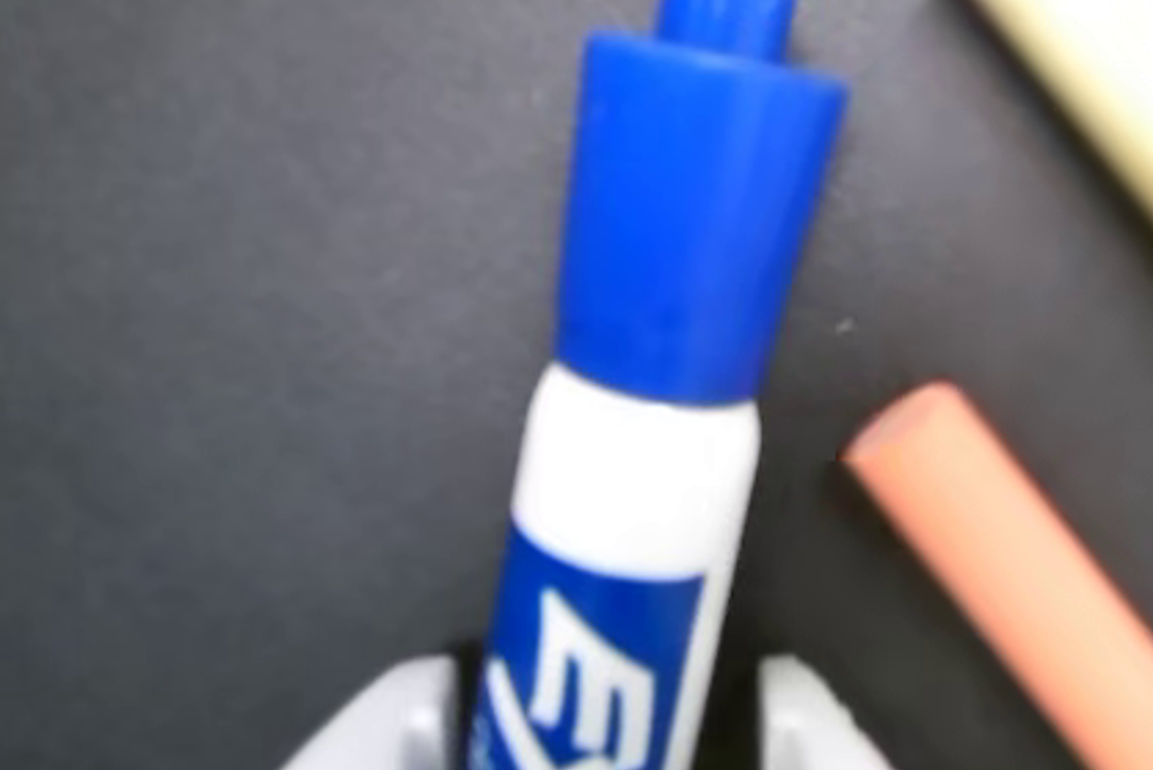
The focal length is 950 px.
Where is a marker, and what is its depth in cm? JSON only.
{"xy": [707, 136], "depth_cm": 5.9}
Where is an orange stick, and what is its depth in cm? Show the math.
Pixel: (944, 481)
Edge pixels: (1046, 713), (1148, 633)
Apparent span = √((1148 − 1046)² + (713 − 633)²) = 130 px
Physical span ≈ 1.0 cm
Depth = focal length × physical span / apparent span = 950 × 1.0 / 130 = 7.3 cm
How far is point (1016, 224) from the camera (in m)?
0.08
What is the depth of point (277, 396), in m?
0.09
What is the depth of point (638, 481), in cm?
6.5
